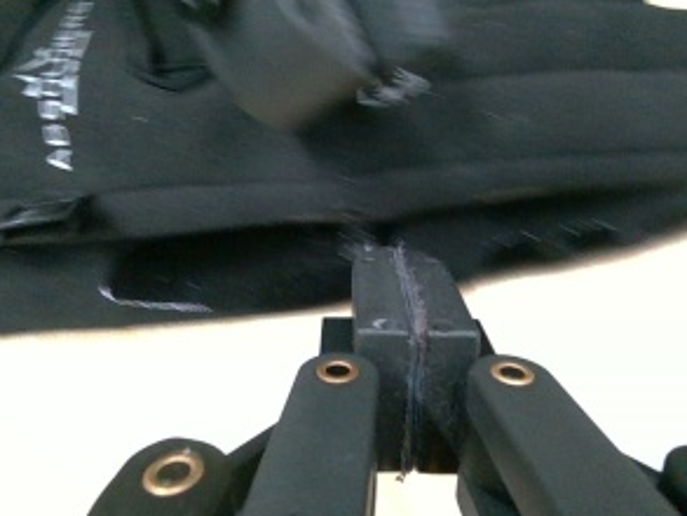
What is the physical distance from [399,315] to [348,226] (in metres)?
0.036

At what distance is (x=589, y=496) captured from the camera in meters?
0.049

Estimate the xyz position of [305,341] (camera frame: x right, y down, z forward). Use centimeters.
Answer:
(-0.7, 1.7, 10.2)

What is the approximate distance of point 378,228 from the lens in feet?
0.367

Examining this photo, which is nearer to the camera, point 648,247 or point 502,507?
point 502,507

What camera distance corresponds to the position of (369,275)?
91 mm

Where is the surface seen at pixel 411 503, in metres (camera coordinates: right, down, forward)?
(0.012, 0.043, 0.090)

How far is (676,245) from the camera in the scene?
0.126m

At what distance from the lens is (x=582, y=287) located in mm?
124

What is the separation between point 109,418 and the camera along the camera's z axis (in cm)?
12.2

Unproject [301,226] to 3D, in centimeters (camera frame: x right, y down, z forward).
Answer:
(-0.9, -0.7, 11.1)

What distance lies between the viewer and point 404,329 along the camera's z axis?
2.94 inches

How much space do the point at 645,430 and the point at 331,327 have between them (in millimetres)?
75

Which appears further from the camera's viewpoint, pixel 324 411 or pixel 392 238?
pixel 392 238

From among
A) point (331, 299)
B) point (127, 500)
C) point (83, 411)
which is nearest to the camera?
point (127, 500)

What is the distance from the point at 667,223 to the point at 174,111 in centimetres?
13.5

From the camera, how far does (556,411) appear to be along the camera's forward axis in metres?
0.061

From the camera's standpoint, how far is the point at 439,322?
76mm

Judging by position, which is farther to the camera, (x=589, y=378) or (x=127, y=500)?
(x=589, y=378)

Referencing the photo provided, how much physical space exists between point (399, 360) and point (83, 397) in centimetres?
8.9

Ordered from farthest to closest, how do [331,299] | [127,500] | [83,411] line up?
[83,411] → [331,299] → [127,500]

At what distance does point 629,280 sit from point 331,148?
80 mm

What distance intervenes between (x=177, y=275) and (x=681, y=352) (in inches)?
4.51
